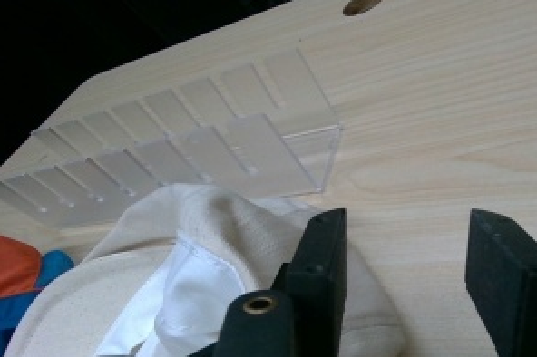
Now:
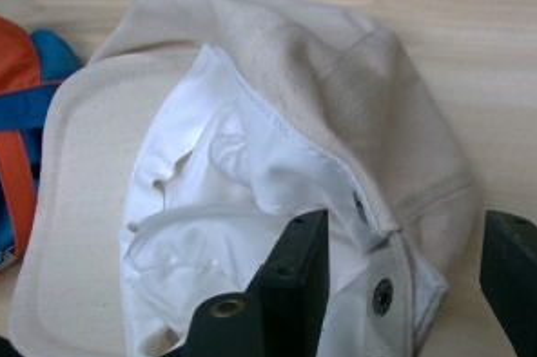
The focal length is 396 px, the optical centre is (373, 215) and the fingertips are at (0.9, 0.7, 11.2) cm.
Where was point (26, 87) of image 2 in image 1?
[16, 293]
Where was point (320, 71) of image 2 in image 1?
[241, 219]
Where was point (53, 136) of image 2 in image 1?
[22, 335]
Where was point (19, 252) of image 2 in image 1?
out of view
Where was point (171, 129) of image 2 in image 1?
[134, 316]
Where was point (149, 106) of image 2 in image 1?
[121, 298]
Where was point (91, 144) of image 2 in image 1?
[56, 339]
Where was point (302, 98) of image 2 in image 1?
[218, 233]
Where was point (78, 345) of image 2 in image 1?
out of view
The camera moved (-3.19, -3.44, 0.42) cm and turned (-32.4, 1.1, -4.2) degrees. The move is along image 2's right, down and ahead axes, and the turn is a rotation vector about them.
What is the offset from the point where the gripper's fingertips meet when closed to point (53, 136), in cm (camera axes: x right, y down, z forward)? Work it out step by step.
Same point in image 1: (22, 335)
Lens distortion: small
Without the rotation = (22, 335) rotated by (32.4, -1.1, 4.2) degrees = (5, 77)
Shift in y = 77 - 136 = -59 px
Pixels from centre = 77 - 215 = -138 px
Depth = (focal length * move down - pixels from centre * move ahead) / shift = (396 * (-3.44) - (-138) * 0.42) / (-59) = (-1362.24 - (-57.96)) / (-59) = -1304.28 / (-59) = 22.1 cm
Right of the camera ~ -18.1 cm
Down from the camera ~ -4.4 cm
From the fingertips = (right, down, depth) - fingertips = (-18.1, -4.4, 22.1) - (0.9, 0.7, 11.2) = (-19.0, -5.1, 10.9) cm
If I closed now, would that point be between the fingertips? no
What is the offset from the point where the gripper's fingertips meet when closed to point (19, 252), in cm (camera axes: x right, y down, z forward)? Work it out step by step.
Same point in image 1: out of view, so can't triangulate
Estimated depth ~ 24.3 cm
Right of the camera ~ -22.0 cm
Down from the camera ~ 2.3 cm
From the fingertips = (right, down, depth) - fingertips = (-22.0, 2.3, 24.3) - (0.9, 0.7, 11.2) = (-22.9, 1.6, 13.1) cm
If I closed now, would that point be between the fingertips? no
